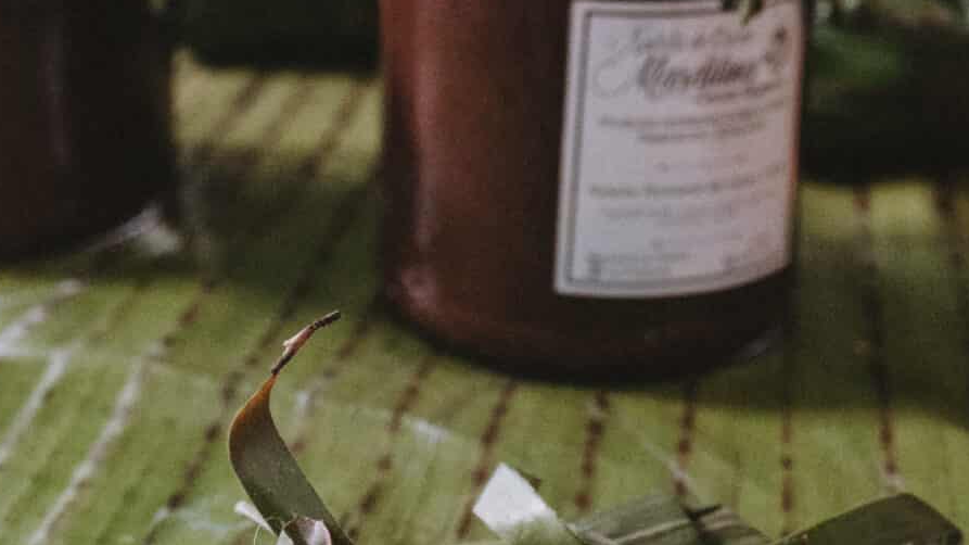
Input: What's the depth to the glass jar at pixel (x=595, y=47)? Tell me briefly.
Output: Roughly 0.430 m.
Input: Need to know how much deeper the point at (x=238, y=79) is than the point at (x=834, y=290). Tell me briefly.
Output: by 0.130 m
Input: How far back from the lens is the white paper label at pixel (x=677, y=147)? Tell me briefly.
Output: About 0.438 m from the camera.
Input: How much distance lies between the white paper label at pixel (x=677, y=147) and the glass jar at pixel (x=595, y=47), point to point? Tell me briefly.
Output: 0.024 m or so.
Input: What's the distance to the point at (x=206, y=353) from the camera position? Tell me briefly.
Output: That's 0.478 m.
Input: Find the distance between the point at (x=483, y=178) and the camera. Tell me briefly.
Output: Close to 0.447 m.
